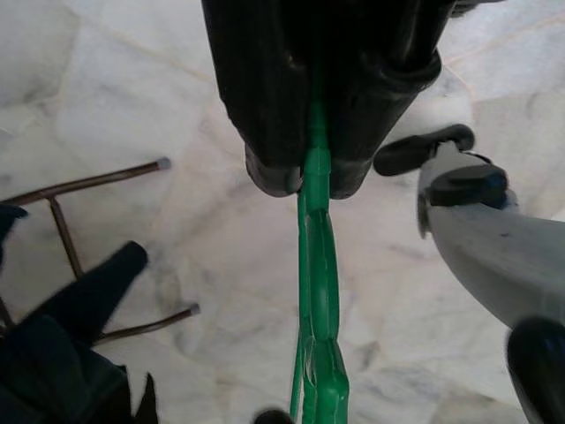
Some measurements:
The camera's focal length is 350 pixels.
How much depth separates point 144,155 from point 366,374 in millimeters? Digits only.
171
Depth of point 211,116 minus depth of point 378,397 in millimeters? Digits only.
-250
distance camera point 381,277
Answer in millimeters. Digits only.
817
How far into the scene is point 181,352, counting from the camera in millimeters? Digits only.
995
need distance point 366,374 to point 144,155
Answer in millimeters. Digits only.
790
